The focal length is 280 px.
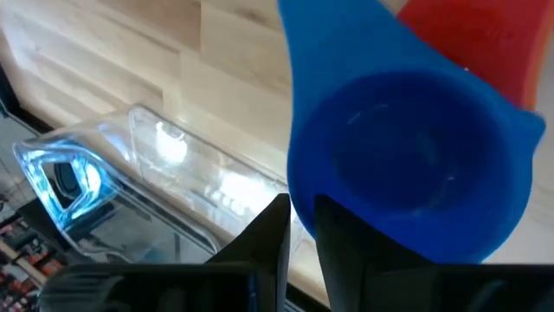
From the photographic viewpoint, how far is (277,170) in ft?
0.823

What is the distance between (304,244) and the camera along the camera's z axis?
28.9 cm

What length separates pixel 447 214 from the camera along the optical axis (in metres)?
0.120

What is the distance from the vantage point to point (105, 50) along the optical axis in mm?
283

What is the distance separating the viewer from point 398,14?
0.468 feet

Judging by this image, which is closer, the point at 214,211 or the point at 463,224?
the point at 463,224

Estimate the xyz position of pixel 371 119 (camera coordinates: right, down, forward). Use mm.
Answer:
(43, -18, 131)

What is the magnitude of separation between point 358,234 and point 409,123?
7.5cm

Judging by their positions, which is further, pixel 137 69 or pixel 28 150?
pixel 137 69

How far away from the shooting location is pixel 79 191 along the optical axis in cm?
33.2

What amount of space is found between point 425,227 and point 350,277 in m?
0.073

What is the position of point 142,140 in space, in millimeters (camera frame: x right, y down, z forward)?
(-166, -22, 340)

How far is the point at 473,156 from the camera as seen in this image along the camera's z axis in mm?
114

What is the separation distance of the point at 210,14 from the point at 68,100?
303mm

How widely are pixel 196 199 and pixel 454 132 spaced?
0.980 feet

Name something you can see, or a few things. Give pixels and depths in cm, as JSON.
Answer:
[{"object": "red plastic measuring cup", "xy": [472, 39], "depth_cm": 13.1}, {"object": "round blue plastic measuring cup", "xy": [407, 165], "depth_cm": 13.0}]

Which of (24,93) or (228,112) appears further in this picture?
(24,93)

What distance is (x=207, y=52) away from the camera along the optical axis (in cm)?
22.0
